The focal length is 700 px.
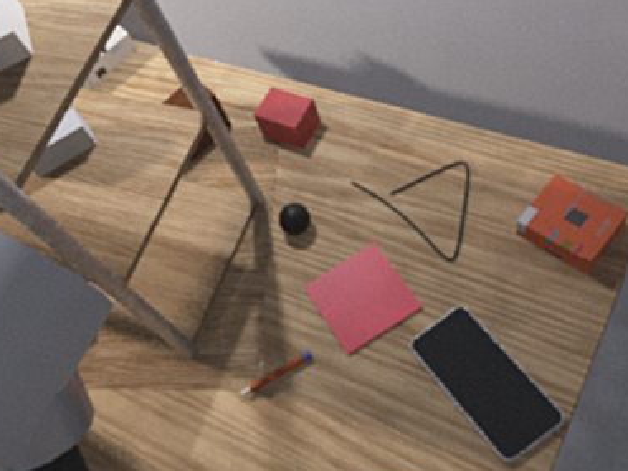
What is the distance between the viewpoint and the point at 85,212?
2.309ft

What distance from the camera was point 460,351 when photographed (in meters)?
0.741

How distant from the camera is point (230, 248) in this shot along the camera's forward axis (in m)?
0.857

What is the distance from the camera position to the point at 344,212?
0.858m

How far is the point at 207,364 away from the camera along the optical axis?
80.3 centimetres

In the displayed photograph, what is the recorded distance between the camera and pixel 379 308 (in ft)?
2.581

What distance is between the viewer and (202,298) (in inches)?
32.83

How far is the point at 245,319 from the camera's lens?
32.24 inches

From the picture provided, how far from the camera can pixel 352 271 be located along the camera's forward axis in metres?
0.814
